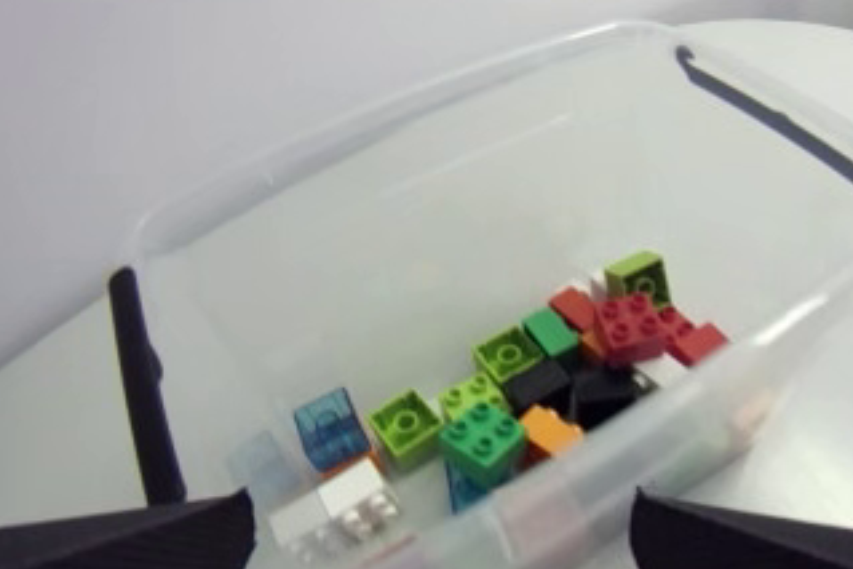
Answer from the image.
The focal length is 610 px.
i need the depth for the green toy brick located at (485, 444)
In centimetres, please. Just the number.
29.3
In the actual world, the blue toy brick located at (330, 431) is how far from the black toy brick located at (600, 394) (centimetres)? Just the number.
14.0
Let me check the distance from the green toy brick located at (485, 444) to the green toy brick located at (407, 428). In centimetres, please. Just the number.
5.6
